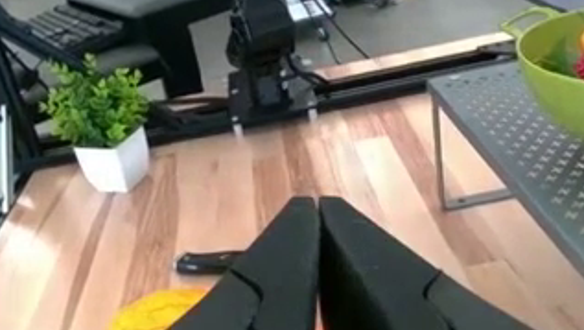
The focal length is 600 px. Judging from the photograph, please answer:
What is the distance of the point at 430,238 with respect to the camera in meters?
0.57

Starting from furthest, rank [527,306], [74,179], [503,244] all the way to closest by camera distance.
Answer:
[74,179] → [503,244] → [527,306]

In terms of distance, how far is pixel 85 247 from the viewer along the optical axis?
65.2cm

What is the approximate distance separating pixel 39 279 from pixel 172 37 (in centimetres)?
59.7

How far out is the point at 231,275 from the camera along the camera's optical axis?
75 mm

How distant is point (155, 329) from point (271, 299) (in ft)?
1.34

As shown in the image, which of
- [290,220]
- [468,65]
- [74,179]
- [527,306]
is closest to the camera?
[290,220]

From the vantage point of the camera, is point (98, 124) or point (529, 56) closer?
point (529, 56)

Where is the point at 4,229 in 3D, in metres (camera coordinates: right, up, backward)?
(-0.347, -0.078, -0.713)

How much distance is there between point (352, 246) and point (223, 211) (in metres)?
0.59

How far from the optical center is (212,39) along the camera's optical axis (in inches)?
43.99

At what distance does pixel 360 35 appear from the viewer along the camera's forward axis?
3.39 metres

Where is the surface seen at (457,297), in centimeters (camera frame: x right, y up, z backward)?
(1.9, -1.5, -7.1)

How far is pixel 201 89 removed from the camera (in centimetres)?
115.1

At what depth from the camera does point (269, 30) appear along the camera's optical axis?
0.79 metres

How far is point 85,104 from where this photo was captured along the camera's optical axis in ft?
2.27

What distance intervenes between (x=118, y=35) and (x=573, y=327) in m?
0.91

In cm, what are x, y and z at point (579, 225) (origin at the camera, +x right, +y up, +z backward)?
(15.9, -3.3, -34.4)

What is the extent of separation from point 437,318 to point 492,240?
51.9 cm

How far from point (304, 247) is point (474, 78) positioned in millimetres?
491

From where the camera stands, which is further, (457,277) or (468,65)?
(468,65)

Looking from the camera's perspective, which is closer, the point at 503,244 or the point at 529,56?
the point at 529,56

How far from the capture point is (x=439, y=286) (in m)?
0.07
